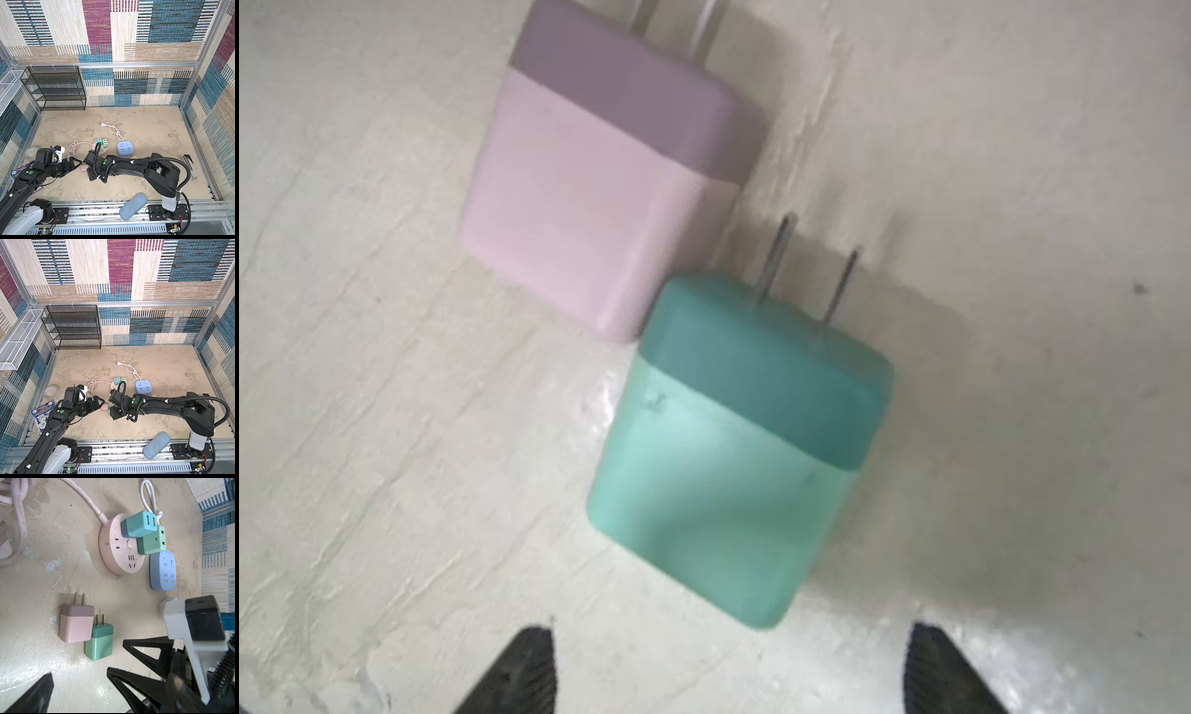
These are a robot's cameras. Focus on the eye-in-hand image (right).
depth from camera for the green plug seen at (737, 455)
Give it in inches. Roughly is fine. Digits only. 4
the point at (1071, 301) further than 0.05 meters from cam yep
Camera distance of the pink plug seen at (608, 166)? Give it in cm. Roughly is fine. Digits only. 10
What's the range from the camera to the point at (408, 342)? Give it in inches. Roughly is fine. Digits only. 6
